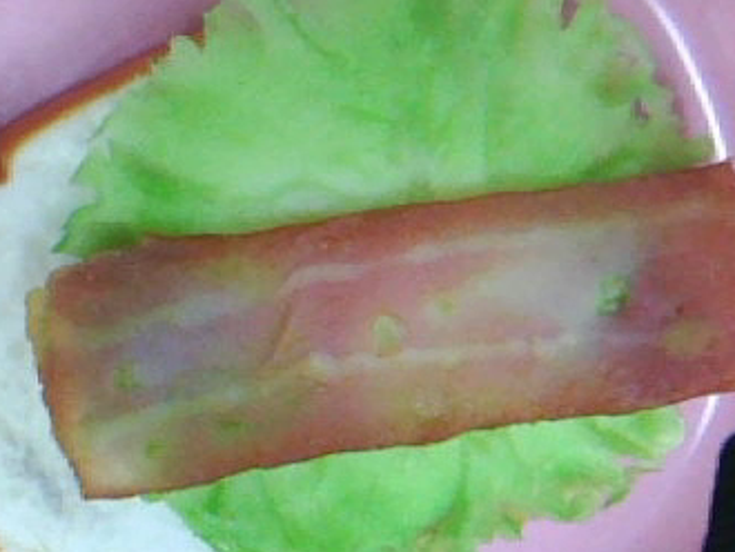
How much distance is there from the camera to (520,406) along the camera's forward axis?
0.659 ft

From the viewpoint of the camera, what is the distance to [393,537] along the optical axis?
8.19 inches

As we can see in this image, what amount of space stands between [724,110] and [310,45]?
0.08m

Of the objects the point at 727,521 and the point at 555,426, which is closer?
the point at 727,521

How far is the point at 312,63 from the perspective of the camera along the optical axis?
181 mm

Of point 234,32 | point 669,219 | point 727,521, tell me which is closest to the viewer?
point 727,521

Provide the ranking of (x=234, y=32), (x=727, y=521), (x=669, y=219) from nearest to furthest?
1. (x=727, y=521)
2. (x=234, y=32)
3. (x=669, y=219)

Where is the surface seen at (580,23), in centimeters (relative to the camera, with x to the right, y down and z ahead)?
(3.6, -4.3, 18.8)

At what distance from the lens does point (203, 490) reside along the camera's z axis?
198mm

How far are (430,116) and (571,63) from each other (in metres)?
0.03

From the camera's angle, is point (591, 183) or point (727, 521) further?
point (591, 183)

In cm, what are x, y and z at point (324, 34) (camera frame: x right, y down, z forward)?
(-0.7, -4.0, 18.0)

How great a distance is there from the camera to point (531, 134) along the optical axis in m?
0.19

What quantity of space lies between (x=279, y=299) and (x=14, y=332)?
1.81 inches

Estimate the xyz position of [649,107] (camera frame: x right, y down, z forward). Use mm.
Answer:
(49, -30, 198)

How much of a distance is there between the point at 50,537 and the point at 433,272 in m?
0.08

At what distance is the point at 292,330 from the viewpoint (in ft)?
0.62

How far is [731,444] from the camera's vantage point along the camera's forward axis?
0.401ft

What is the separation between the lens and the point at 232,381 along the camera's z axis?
0.19 meters

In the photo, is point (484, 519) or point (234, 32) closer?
point (234, 32)

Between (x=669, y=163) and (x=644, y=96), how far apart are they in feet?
0.04

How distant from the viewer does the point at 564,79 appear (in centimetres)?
19.1

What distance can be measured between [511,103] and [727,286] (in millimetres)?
51
